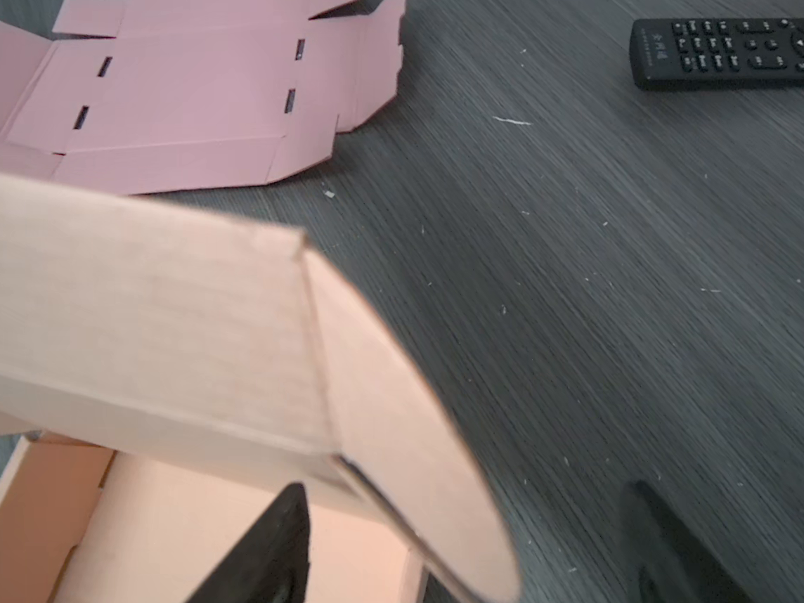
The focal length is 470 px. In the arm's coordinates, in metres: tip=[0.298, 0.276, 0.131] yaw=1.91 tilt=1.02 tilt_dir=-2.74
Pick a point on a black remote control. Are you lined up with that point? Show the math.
Black remote control: at (687, 53)
Going straight down, the gripper lands at: (490, 524)
Gap right in the image ~ 0.123 m
Gap up in the image ~ 0.219 m
Image right, in the arm's axes = (cos(yaw), sin(yaw)) = (cos(1.91), sin(1.91)) = (-0.333, 0.943)
Image up, in the arm's axes = (-sin(yaw), cos(yaw)) = (-0.943, -0.333)
Move = gap right * image right + gap up * image up = 0.123 * (-0.333, 0.943) + 0.219 * (-0.943, -0.333) = (-0.247, 0.043) m
Goal = tip + move = (0.298, 0.276) + (-0.247, 0.043) = (0.051, 0.319) m
Distance to move = sqrt((-0.247)**2 + 0.043**2) = 0.251 m
Lined up (within 0.02 m)? 0.251 >= 0.02, so no
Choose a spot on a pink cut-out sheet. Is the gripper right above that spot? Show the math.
Pink cut-out sheet: at (209, 88)
Going straight down, the gripper lands at: (490, 524)
Gap right in the image ~ -0.181 m
Gap up in the image ~ 0.242 m
Image right, in the arm's axes = (cos(yaw), sin(yaw)) = (cos(1.91), sin(1.91)) = (-0.333, 0.943)
Image up, in the arm's axes = (-sin(yaw), cos(yaw)) = (-0.943, -0.333)
Move = gap right * image right + gap up * image up = -0.181 * (-0.333, 0.943) + 0.242 * (-0.943, -0.333) = (-0.168, -0.251) m
Goal = tip + move = (0.298, 0.276) + (-0.168, -0.251) = (0.130, 0.025) m
Distance to move = sqrt((-0.168)**2 + (-0.251)**2) = 0.302 m
Lined up (within 0.02 m)? 0.302 >= 0.02, so no
